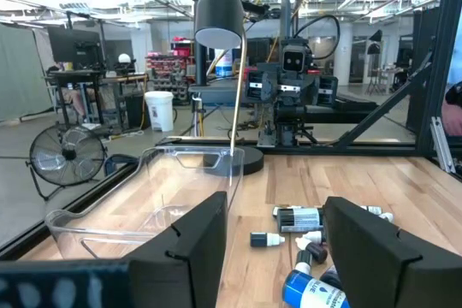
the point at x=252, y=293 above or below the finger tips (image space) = below
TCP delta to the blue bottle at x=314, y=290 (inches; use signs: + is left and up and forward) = -1.9, -6.1, 4.2
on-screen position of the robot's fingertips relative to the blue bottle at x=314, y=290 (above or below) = above
